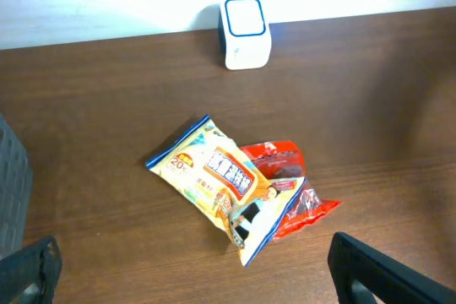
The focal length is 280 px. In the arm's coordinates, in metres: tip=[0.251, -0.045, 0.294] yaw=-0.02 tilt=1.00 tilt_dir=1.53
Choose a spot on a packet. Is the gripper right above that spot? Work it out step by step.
Packet: pixel (204, 165)
Spot straight below the gripper: (188, 298)
Gap right in the image ≈ 0.021 m
Gap up in the image ≈ 0.170 m
Image right, in the arm's axes = (cos(yaw), sin(yaw)) = (cos(-0.02), sin(-0.02)) = (1.000, -0.020)
Image up, in the arm's axes = (-sin(yaw), cos(yaw)) = (0.020, 1.000)
Move = gap right × image right + gap up × image up = 0.021 × (1.000, -0.020) + 0.170 × (0.020, 1.000) = (0.024, 0.170) m
New position = tip + move = (0.251, -0.045) + (0.024, 0.170) = (0.275, 0.125) m
Distance to move = √(0.024² + 0.170²) = 0.172 m
Lined up (within 0.02 m)? 0.172 ≥ 0.02, so no
